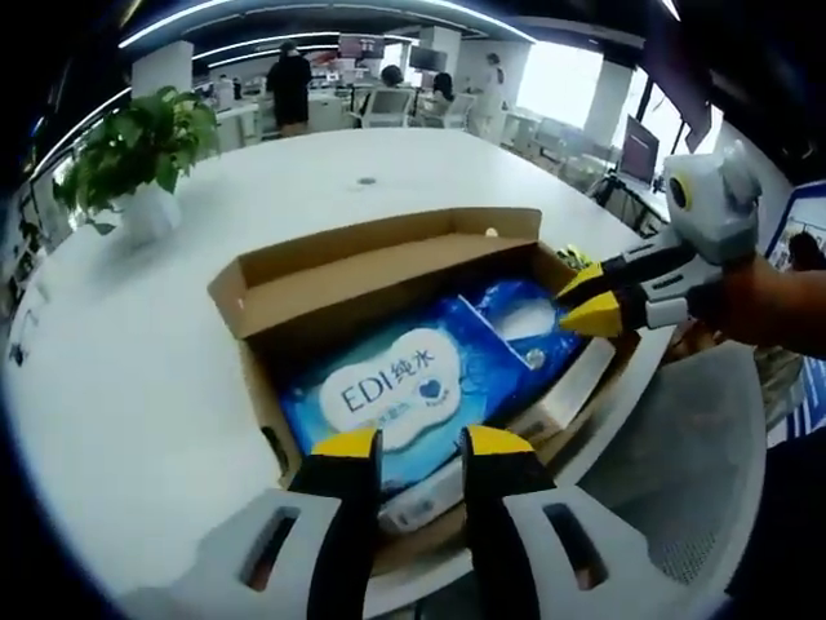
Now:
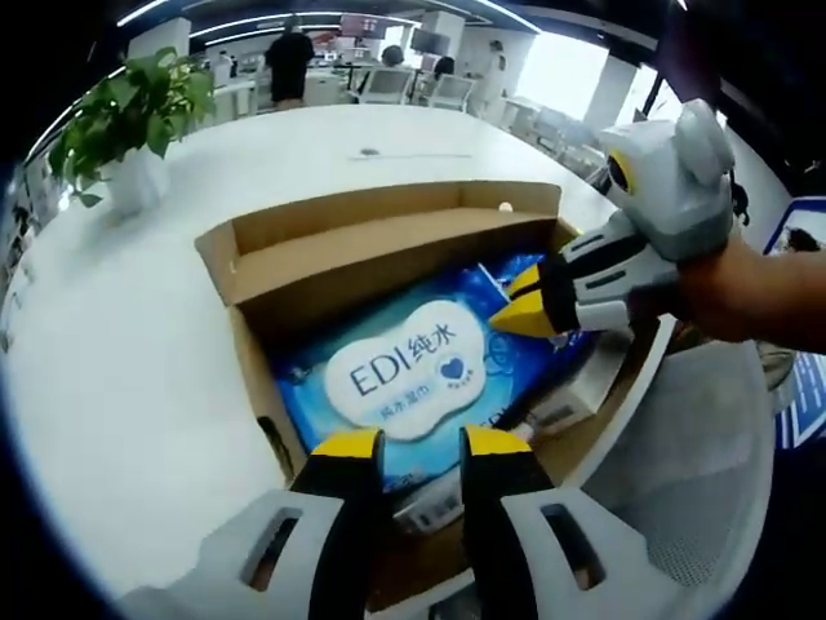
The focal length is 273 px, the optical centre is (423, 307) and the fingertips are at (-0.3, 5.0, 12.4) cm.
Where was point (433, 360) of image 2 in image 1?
[413, 381]
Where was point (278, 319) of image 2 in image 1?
[279, 347]
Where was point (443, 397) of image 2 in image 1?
[422, 413]
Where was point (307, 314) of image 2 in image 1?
[305, 343]
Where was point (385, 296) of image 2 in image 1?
[373, 326]
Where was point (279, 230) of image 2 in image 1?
[283, 264]
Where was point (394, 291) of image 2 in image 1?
[382, 321]
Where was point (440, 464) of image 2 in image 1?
[419, 472]
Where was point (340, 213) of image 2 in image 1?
[340, 246]
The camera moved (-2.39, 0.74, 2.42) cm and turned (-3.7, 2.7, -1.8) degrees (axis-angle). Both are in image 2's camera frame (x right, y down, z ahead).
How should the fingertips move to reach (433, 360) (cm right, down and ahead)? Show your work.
In image 1: (413, 381)
Lens distortion: small
Corrected for the turn = (413, 381) rotated by (3.7, -2.7, 1.8) degrees = (398, 362)
Disparity in x = 398 - 433 = -35 px
Pixels from centre = 398 - 423 = -25 px
Depth = (focal length * move right - pixels from centre * move ahead) / disparity = (273 * (-2.39) - (-25) * 2.42) / (-35) = (-652.47 - (-60.5)) / (-35) = -591.97 / (-35) = 16.9 cm
Right of the camera = (x - centre x) * depth / focal length = (433 - 423) * 16.9 / 273 = 0.6 cm
Down from the camera = (y - centre y) * depth / focal length = (360 - 307) * 16.9 / 273 = 3.3 cm
Offset = (right, down, depth) - fingertips = (0.6, 3.3, 16.9) - (-0.3, 5.0, 12.4) = (0.9, -1.7, 4.5) cm
Between the fingers? no
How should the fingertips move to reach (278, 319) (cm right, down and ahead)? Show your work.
In image 1: (279, 347)
Lens distortion: too large to triangulate
Estimated depth ~ 13.9 cm
Right of the camera ~ -8.2 cm
Down from the camera ~ 0.7 cm
Offset = (right, down, depth) - fingertips = (-8.2, 0.7, 13.9) - (-0.3, 5.0, 12.4) = (-7.9, -4.3, 1.5) cm
Between the fingers? no
